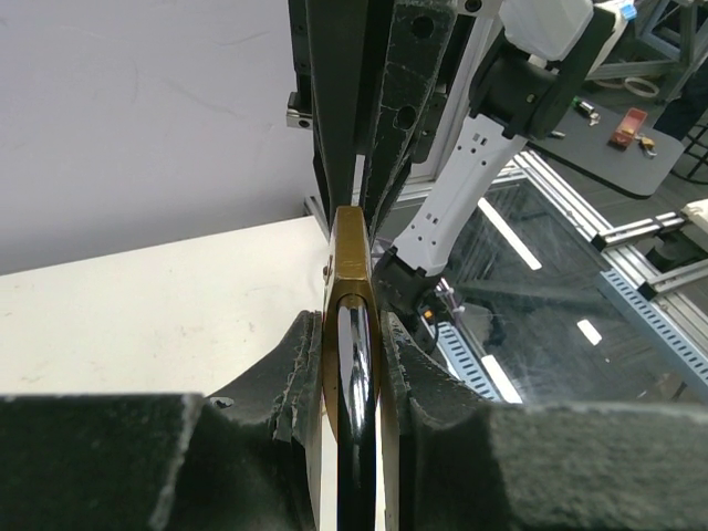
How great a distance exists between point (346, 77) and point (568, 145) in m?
1.104

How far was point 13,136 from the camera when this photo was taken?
55.1 centimetres

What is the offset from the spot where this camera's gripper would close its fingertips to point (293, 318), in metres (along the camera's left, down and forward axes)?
(0.091, 0.054, 0.504)

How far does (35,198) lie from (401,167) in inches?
25.05

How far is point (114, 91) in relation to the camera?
55.8cm

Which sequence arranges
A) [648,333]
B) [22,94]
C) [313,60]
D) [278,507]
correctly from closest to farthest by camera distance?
1. [278,507]
2. [313,60]
3. [22,94]
4. [648,333]

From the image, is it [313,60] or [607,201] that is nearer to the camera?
[313,60]

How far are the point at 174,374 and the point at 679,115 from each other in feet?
8.564

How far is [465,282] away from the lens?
2.446 ft

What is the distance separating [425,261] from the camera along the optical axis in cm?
53.0

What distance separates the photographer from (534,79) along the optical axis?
0.426 meters

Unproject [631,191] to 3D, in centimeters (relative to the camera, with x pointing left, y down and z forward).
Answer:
(-63.6, -17.9, 98.7)

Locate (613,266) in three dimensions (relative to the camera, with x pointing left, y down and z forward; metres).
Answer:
(-0.489, -0.007, 0.812)

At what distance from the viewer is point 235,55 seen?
58.6cm

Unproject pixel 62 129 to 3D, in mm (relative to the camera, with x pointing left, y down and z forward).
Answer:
(387, -185, 568)

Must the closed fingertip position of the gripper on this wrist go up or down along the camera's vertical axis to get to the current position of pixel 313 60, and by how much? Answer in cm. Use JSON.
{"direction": "up", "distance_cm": 9.6}

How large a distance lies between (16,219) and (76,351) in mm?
229

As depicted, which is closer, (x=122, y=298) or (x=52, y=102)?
(x=52, y=102)

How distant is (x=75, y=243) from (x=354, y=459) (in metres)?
0.764

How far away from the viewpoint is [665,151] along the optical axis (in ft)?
3.717

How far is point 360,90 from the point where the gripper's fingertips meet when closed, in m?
0.090

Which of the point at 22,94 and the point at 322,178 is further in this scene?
the point at 22,94

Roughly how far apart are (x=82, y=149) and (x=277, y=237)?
312 mm

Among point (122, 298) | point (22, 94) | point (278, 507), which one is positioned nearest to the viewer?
point (278, 507)

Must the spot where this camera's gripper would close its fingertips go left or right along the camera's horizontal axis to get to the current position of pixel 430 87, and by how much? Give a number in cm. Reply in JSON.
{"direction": "right", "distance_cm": 2.9}

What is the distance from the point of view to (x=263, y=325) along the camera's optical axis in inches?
25.14

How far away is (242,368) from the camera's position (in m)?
0.590
